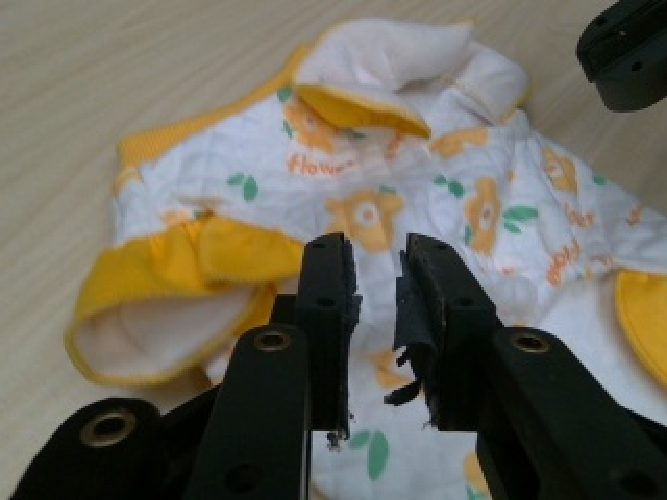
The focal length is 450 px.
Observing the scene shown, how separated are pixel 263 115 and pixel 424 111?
8.0 centimetres

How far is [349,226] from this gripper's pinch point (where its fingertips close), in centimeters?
6.3

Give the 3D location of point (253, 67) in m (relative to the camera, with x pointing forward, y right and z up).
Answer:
(0.245, -0.043, 0.099)

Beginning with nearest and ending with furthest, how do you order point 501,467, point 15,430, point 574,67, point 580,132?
point 501,467 < point 15,430 < point 580,132 < point 574,67

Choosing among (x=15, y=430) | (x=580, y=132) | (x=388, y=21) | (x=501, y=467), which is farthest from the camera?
(x=580, y=132)

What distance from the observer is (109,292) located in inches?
5.66

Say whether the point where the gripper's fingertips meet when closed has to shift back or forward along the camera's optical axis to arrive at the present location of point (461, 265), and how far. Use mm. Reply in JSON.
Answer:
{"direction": "back", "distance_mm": 25}

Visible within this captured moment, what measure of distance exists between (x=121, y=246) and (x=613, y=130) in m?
0.254

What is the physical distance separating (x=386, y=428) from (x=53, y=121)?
0.664ft

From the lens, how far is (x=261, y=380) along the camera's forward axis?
6.3 centimetres

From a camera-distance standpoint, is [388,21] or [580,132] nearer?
[388,21]

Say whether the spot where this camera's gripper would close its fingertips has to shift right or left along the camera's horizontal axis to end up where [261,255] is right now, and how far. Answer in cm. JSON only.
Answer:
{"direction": "left", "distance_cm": 3.5}

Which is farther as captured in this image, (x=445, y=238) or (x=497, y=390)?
(x=445, y=238)

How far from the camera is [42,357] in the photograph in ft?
0.526

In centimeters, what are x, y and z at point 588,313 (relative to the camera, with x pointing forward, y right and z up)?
(18.3, 10.4, -2.6)

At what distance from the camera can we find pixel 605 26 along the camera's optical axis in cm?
16.0

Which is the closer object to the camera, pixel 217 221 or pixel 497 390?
pixel 497 390

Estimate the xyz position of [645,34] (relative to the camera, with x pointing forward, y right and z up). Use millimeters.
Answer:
(151, 106, 73)

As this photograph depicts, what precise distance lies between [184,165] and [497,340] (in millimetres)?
145

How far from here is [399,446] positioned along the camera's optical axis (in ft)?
0.478

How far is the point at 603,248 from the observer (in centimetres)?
19.4

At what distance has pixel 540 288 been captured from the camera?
0.178 m

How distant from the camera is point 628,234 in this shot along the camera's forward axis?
20.1 cm

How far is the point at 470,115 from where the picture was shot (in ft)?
0.731

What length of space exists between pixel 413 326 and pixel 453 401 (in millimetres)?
15

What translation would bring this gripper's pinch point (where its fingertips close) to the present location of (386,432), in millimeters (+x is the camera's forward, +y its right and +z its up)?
(34, 7, -52)
